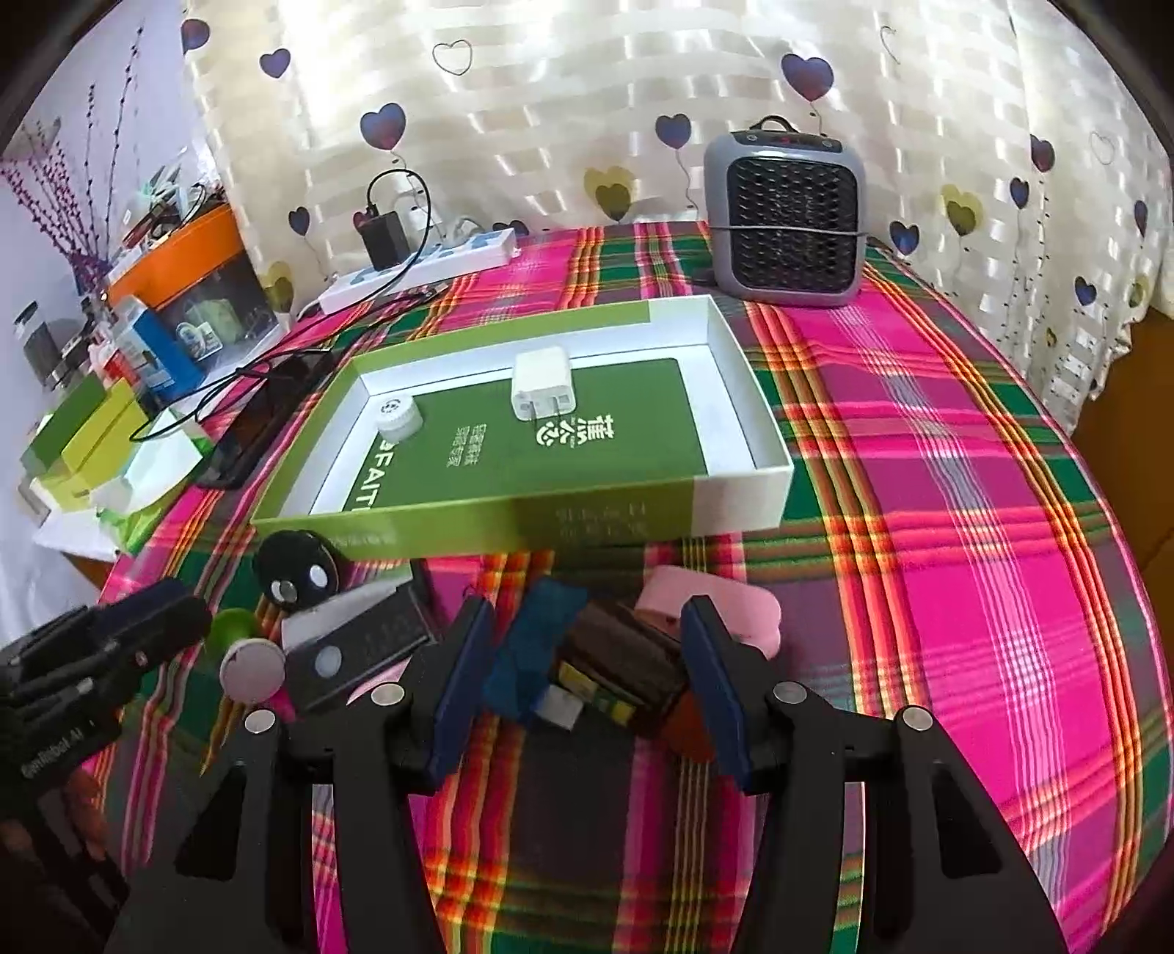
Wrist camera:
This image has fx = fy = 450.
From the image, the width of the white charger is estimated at 1.2 inches.
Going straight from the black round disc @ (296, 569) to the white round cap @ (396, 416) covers 4.1 inches.
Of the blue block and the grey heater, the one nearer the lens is the blue block.
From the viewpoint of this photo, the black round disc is 6.8 inches away.
